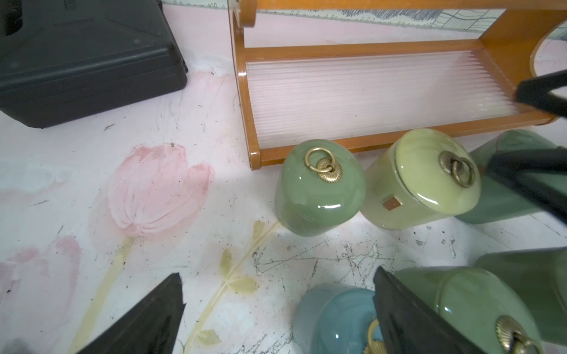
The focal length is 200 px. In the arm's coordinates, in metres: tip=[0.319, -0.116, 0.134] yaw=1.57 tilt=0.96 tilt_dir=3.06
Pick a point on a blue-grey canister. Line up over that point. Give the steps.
Blue-grey canister: pixel (335, 315)
Spot straight below the gripper: (265, 284)
Gap right in the picture ≈ 0.040 m
Gap up in the picture ≈ -0.016 m
Picture right, in the arm's axes = (cos(yaw), sin(yaw)) = (cos(1.57), sin(1.57)) = (0.001, 1.000)
Picture up, in the arm's axes = (-sin(yaw), cos(yaw)) = (-1.000, 0.001)
Move = gap right · picture right + gap up · picture up = 0.040 · (0.001, 1.000) + (-0.016) · (-1.000, 0.001) = (0.016, 0.040) m
Target = tip + move = (0.319, -0.116) + (0.016, 0.040) = (0.335, -0.076) m
Distance to move = √(0.016² + 0.040²) = 0.043 m
Lined up before the move (within 0.02 m)? 0.043 ≥ 0.02, so no
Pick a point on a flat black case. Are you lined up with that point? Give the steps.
Flat black case: pixel (85, 61)
Spot straight below the gripper: (265, 284)
Gap right in the picture ≈ -0.201 m
Gap up in the picture ≈ 0.195 m
Picture right, in the arm's axes = (cos(yaw), sin(yaw)) = (cos(1.57), sin(1.57)) = (0.001, 1.000)
Picture up, in the arm's axes = (-sin(yaw), cos(yaw)) = (-1.000, 0.001)
Move = gap right · picture right + gap up · picture up = -0.201 · (0.001, 1.000) + 0.195 · (-1.000, 0.001) = (-0.195, -0.201) m
Target = tip + move = (0.319, -0.116) + (-0.195, -0.201) = (0.124, -0.317) m
Distance to move = √((-0.195)² + (-0.201)²) = 0.280 m
Lined up (within 0.02 m)? 0.280 ≥ 0.02, so no
